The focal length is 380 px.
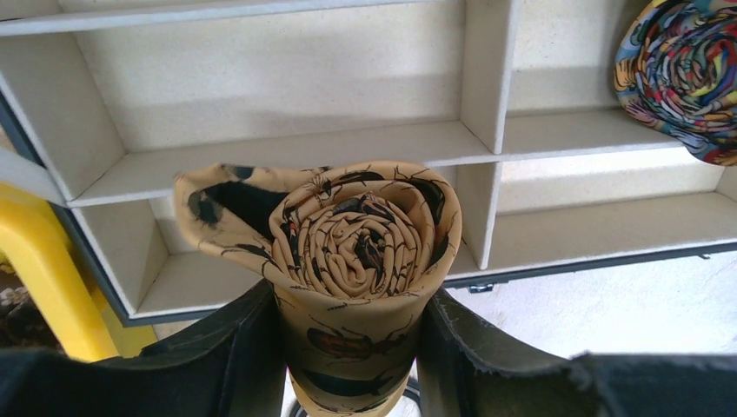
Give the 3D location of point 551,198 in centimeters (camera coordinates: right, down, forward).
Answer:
(10.2, -0.6, 21.5)

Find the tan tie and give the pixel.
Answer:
[361,252]

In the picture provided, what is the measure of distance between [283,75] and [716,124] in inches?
6.95

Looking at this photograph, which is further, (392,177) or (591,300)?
(591,300)

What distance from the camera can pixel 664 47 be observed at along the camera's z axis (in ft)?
0.50

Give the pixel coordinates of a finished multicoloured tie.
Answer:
(681,78)

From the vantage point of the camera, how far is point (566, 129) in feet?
0.56

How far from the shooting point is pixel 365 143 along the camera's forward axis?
164 millimetres

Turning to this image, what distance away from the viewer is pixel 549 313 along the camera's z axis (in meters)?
0.27

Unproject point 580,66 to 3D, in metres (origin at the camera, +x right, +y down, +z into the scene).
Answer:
(0.098, -0.068, 0.176)

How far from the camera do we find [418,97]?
0.577ft

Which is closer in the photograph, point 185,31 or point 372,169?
point 372,169

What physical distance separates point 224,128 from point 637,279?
0.29 m

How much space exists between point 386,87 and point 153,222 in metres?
0.14

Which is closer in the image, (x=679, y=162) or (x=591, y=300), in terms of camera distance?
(x=679, y=162)

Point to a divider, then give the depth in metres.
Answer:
[487,78], 0.146 metres

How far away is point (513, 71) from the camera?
174 mm

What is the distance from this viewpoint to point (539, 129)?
171 mm

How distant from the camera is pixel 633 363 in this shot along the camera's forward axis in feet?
0.11

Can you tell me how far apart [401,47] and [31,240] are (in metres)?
0.16
